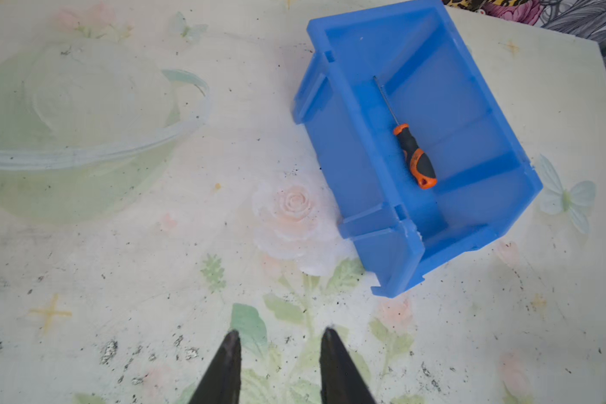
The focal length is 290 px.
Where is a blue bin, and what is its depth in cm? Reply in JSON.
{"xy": [408, 226], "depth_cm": 21.9}
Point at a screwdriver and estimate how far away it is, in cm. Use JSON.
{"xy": [417, 160], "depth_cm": 34.5}
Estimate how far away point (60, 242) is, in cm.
26.8
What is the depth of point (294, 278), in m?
0.30
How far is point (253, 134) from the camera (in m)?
0.34
